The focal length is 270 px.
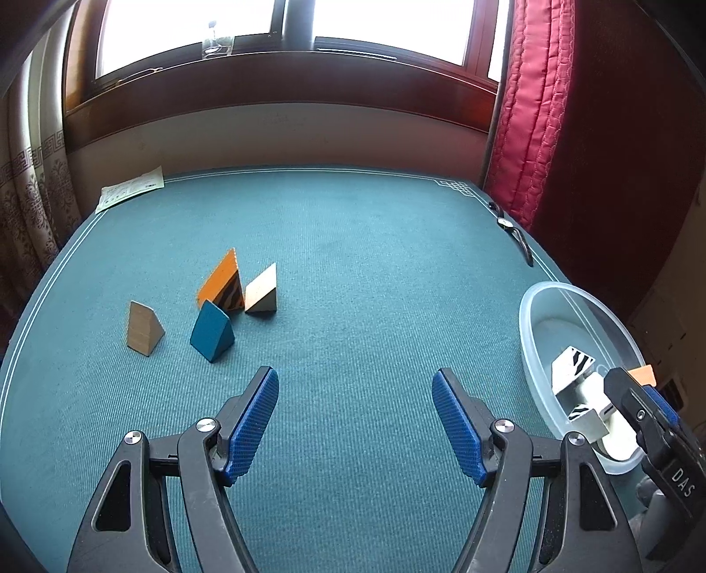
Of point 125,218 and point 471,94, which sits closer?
point 125,218

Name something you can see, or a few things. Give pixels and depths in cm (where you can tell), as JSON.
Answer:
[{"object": "paper sheet", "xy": [130, 189]}, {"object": "red curtain", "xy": [529, 110], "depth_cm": 32.7}, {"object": "bowl", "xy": [529, 318]}]

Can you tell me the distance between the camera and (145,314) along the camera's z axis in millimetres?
165

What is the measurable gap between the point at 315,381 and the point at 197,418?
8.7 centimetres

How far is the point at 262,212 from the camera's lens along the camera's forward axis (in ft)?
1.068

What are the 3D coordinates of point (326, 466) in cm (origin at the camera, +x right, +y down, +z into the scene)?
(-1.6, 10.1, 14.0)

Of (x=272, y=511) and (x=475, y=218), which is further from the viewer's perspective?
(x=475, y=218)

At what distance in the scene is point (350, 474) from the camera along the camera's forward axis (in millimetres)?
139

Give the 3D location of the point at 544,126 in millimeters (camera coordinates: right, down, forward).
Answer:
(330, -297, 309)

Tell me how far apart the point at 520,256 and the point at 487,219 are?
10.1cm

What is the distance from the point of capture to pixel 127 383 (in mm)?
147

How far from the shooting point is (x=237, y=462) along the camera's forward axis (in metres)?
0.064

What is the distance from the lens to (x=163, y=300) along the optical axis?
206mm

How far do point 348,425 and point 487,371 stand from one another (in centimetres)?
12.4

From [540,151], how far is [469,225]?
20.9cm

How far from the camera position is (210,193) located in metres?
0.354

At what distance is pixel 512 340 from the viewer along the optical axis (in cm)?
22.9

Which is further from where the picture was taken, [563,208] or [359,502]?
[563,208]
